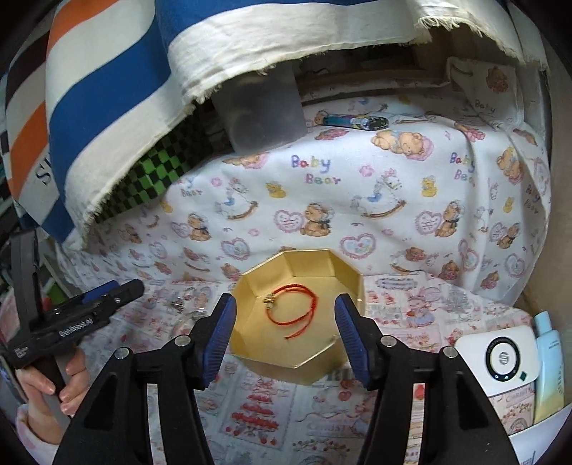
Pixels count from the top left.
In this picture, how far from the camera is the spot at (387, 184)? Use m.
Close to 0.156 m.
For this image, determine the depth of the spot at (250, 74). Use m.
It's about 0.144 m away.
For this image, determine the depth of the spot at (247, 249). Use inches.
I'd estimate 9.5 in.
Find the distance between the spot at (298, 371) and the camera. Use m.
About 0.129 m.
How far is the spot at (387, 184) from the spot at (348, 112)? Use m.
I get 0.122 m.
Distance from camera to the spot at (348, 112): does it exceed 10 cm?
yep
